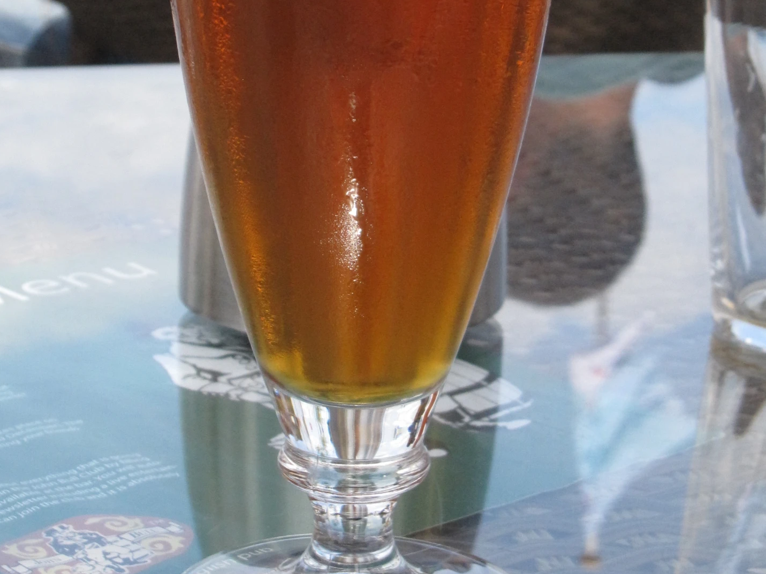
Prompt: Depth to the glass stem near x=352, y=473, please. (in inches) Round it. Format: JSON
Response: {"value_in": 17}

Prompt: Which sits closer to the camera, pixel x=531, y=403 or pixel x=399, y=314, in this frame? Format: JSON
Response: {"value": "pixel x=399, y=314"}

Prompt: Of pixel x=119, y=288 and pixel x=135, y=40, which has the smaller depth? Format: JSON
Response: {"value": "pixel x=119, y=288"}

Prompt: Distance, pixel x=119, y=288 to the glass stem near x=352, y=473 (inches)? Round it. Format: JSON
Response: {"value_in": 7}

